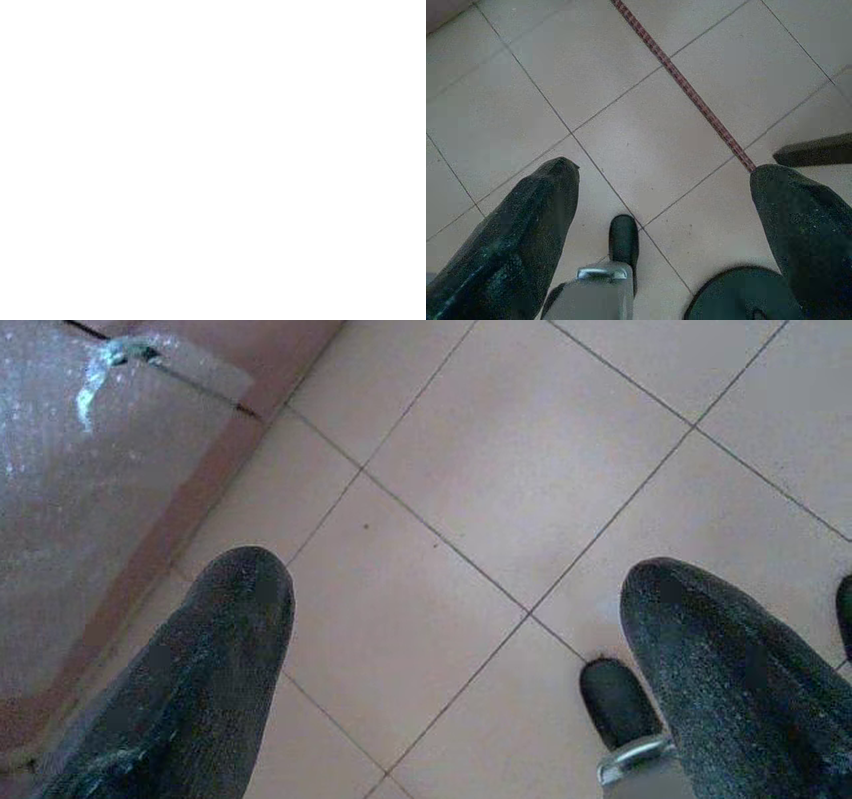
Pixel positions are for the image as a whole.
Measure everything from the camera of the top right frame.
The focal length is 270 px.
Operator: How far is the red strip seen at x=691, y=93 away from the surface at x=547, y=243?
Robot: 668 millimeters
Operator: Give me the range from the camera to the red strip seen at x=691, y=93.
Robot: 691 millimeters
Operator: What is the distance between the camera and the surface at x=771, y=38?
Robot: 716 millimeters
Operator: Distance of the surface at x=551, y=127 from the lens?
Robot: 684 millimeters
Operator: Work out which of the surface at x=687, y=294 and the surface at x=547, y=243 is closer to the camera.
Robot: The surface at x=547, y=243
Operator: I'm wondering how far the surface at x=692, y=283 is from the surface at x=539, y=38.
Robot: 742 millimeters
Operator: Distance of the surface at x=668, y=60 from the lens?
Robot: 700 millimeters
